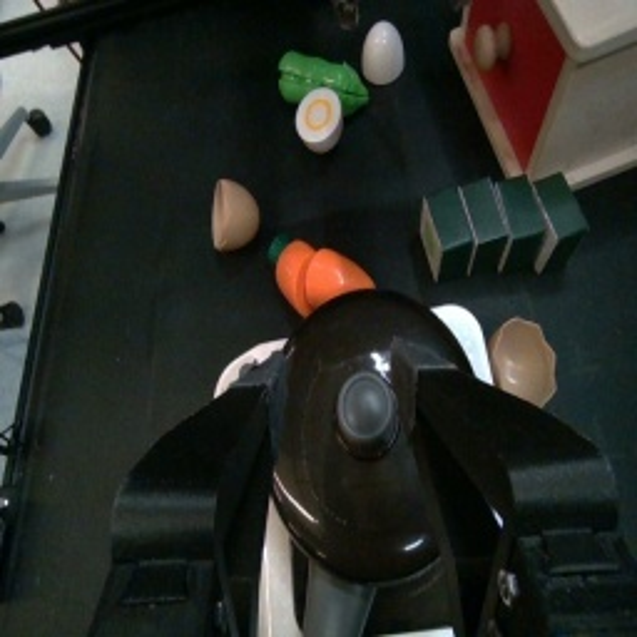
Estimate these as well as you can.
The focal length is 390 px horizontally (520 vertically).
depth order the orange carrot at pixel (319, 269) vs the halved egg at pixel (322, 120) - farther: The halved egg.
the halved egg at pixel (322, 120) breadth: 3.9 cm.
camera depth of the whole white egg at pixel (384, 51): 34.4 cm.
